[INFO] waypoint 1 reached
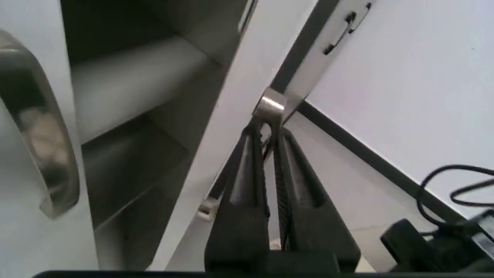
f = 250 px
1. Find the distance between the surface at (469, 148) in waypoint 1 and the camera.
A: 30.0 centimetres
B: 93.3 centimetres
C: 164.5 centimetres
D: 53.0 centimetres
B
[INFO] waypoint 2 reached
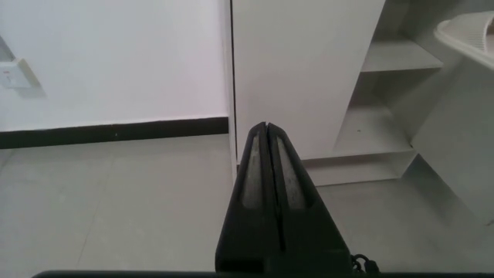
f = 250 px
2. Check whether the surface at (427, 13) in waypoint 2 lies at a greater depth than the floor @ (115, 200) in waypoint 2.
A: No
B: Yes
A
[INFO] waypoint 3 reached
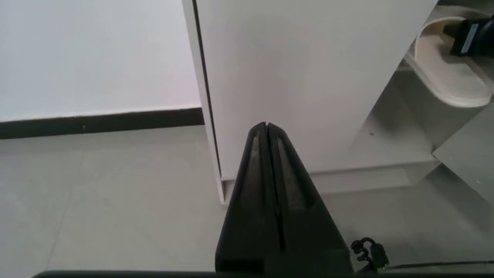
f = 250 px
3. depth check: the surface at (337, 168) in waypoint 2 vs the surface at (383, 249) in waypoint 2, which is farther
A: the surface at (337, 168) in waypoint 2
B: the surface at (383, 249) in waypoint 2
A
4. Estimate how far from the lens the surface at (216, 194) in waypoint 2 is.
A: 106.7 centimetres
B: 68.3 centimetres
B
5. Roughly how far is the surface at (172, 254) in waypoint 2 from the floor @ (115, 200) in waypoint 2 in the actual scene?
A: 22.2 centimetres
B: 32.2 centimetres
A
